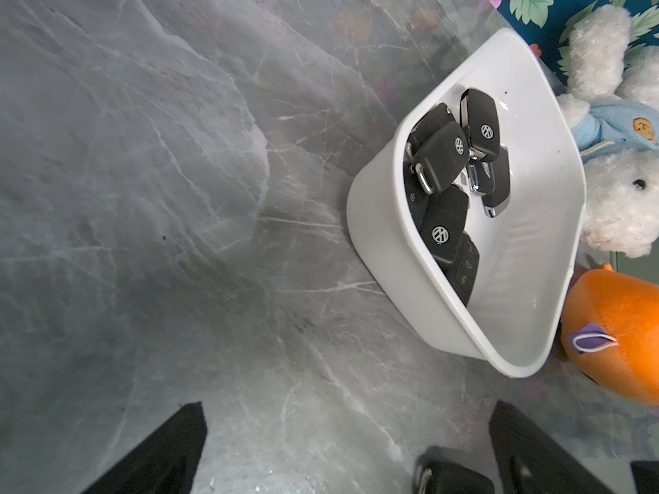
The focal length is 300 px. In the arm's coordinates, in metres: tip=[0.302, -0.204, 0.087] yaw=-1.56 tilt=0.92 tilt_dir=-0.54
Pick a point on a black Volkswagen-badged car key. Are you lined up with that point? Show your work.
Black Volkswagen-badged car key: pixel (440, 157)
Where the gripper would land if lowered vertically: (271, 388)
Error right in the picture ≈ 0.098 m
Error up in the picture ≈ 0.140 m
Picture right, in the arm's axes = (cos(yaw), sin(yaw)) = (cos(-1.56), sin(-1.56)) = (0.011, -1.000)
Picture up, in the arm's axes = (-sin(yaw), cos(yaw)) = (1.000, 0.011)
Move = error right * picture right + error up * picture up = 0.098 * (0.011, -1.000) + 0.140 * (1.000, 0.011) = (0.141, -0.096) m
Goal = tip + move = (0.302, -0.204) + (0.141, -0.096) = (0.443, -0.300) m
Length of the move = sqrt(0.141^2 + (-0.096)^2) = 0.171 m
Lined up (within 0.02 m)? 0.171 >= 0.02, so no
